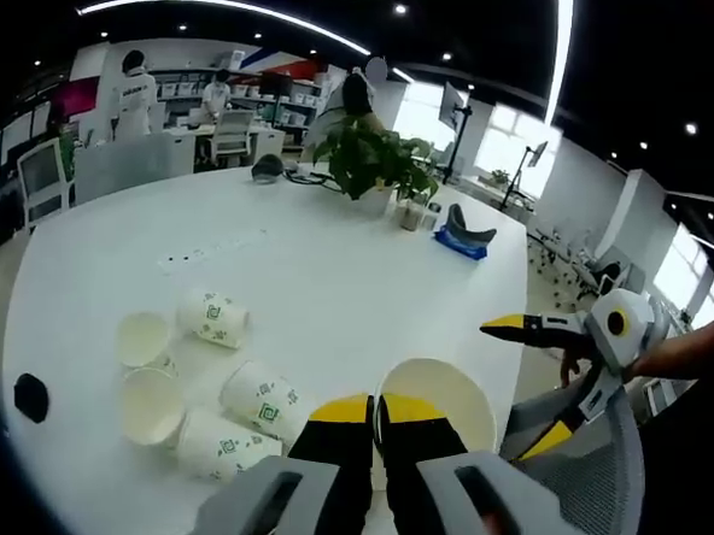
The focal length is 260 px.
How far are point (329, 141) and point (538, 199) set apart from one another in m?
5.21

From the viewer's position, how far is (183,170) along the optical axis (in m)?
2.03

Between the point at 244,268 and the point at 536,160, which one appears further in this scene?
the point at 536,160

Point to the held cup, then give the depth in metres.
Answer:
(437,395), 0.121 metres

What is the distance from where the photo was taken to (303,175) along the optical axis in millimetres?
1013

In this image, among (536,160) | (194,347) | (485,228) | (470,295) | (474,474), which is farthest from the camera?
(536,160)

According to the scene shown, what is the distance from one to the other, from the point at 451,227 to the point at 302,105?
5.68 m

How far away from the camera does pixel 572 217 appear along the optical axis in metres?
3.68

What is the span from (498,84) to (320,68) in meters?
4.09

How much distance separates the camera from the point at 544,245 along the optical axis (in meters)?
3.20

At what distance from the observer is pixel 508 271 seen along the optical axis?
28.58 inches

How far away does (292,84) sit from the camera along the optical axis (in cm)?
317.0

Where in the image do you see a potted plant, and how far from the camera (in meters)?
(373, 160), 0.637 meters

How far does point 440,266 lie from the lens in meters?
0.63

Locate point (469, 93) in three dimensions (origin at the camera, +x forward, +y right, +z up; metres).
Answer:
(4.361, 2.472, 3.986)

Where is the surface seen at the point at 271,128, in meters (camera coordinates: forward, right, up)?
(3.000, -1.194, 1.913)

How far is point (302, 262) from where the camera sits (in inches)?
19.48

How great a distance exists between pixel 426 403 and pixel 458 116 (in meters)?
2.44
